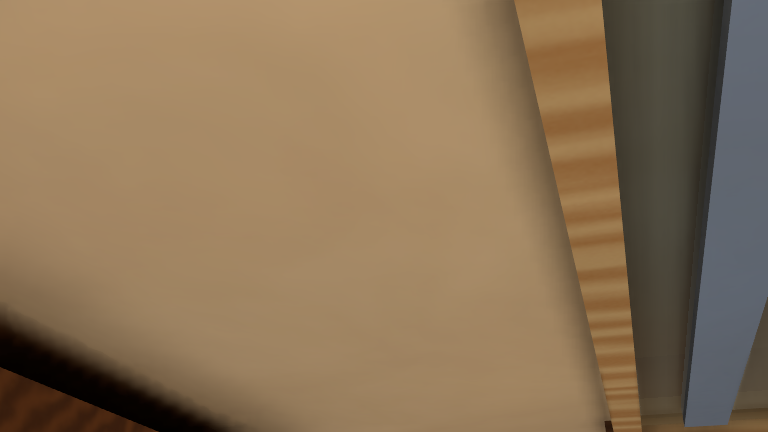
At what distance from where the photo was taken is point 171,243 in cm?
62.4

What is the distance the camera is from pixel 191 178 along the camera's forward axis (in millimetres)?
533

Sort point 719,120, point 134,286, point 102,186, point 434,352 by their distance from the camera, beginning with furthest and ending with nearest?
1. point 434,352
2. point 134,286
3. point 102,186
4. point 719,120

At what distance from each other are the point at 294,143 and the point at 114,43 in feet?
0.434

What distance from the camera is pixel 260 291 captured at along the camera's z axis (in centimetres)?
70.9

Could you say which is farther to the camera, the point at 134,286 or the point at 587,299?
the point at 134,286

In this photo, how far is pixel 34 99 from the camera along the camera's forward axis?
17.95 inches

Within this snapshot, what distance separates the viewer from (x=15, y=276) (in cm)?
68.9

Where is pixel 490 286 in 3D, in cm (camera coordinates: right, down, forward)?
(10.2, 6.7, 69.0)

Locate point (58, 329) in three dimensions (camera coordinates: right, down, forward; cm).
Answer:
(-36.5, 12.7, 81.1)

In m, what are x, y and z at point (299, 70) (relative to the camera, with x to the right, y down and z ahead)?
(-0.050, -0.086, 0.428)

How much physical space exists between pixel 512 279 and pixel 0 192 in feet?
1.439

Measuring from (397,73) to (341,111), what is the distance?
2.01 inches

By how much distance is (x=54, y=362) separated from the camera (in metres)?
0.913

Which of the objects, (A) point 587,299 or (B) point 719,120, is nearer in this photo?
(B) point 719,120

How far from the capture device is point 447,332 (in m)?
0.797

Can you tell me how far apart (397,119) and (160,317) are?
1.411 feet

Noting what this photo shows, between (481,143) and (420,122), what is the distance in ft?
0.157

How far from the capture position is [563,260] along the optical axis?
0.639 meters

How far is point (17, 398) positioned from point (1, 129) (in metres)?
0.354

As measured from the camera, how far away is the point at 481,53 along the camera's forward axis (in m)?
0.413

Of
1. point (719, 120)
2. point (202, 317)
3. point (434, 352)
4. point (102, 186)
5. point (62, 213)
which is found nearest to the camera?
point (719, 120)

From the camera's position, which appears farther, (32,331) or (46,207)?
(32,331)
